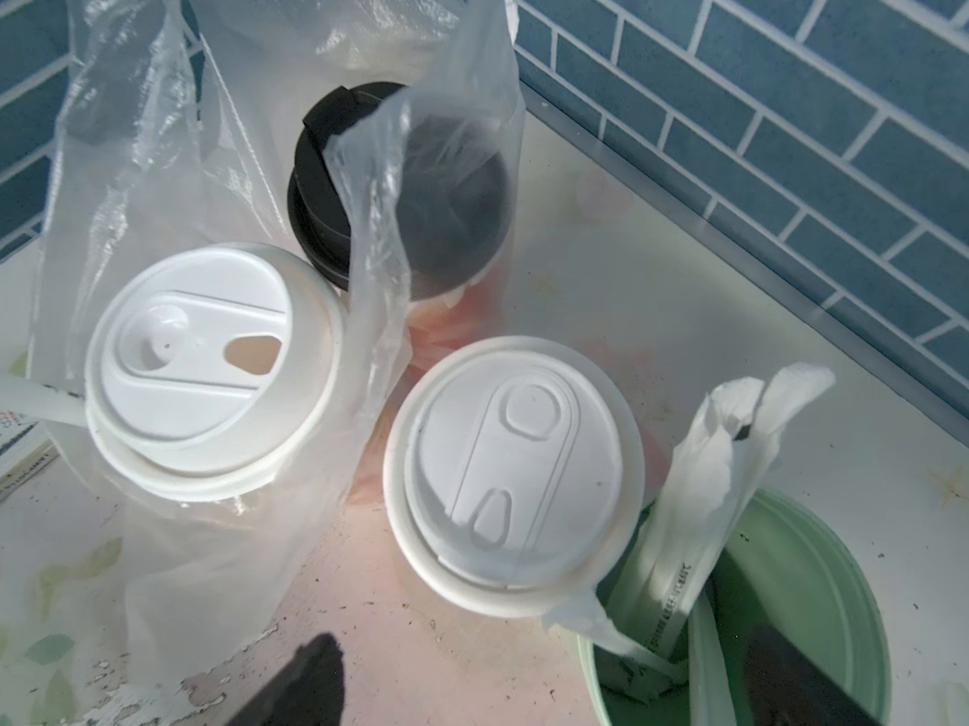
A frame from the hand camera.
> Estimate the distance from the camera to the bag at (172, 169).
15.2 centimeters
> how far should the hand go to the side and up or down to be in front of the bag at (172, 169)
left 12.1 centimeters, then up 8.0 centimeters
